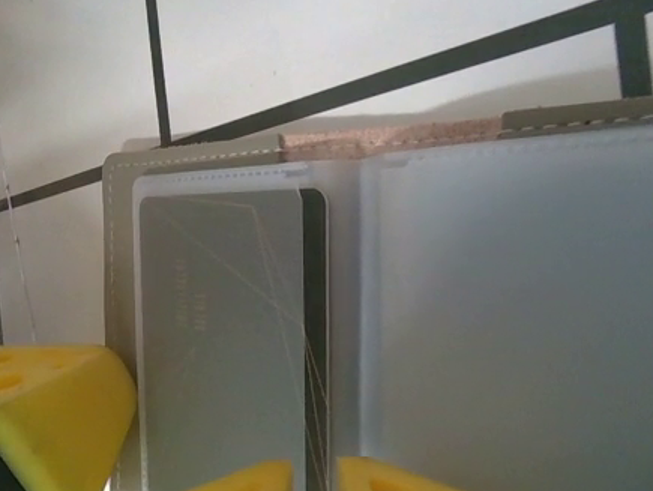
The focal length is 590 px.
how much further back is the spot at pixel <198, 265> compared to the spot at pixel <605, 371>
Give it in centimetres. Just the number. 4.3
depth of the grey credit card at pixel <221, 325>
Give it in centimetres. Just the number. 11.5
Based on this photo, what's the distance between the grey credit card at pixel <221, 325> and the spot at pixel <215, 463>, in centimetres? Just the number. 2.8
